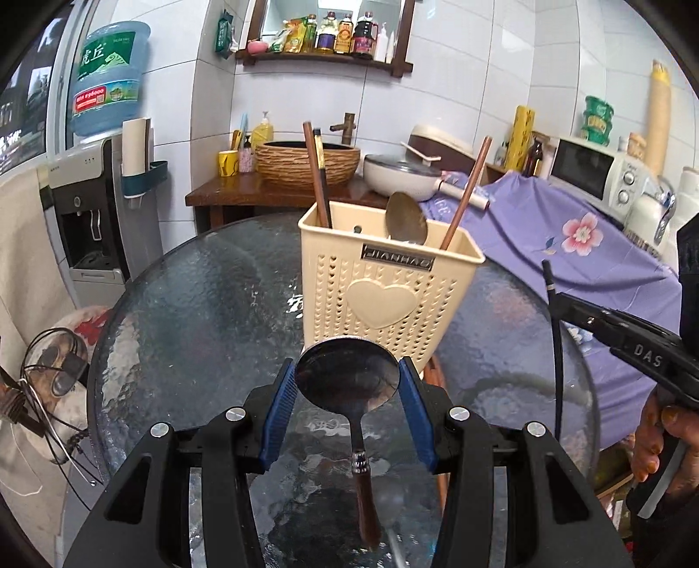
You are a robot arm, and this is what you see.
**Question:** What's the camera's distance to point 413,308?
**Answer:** Roughly 21.2 cm from the viewpoint.

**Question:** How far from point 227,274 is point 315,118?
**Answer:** About 96.2 cm, straight-line.

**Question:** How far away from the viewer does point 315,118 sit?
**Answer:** Approximately 99.8 cm.

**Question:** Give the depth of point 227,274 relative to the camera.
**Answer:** 39.3 cm from the camera.

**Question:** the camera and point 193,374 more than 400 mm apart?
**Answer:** nope

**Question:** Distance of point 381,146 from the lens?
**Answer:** 110.1 cm from the camera.

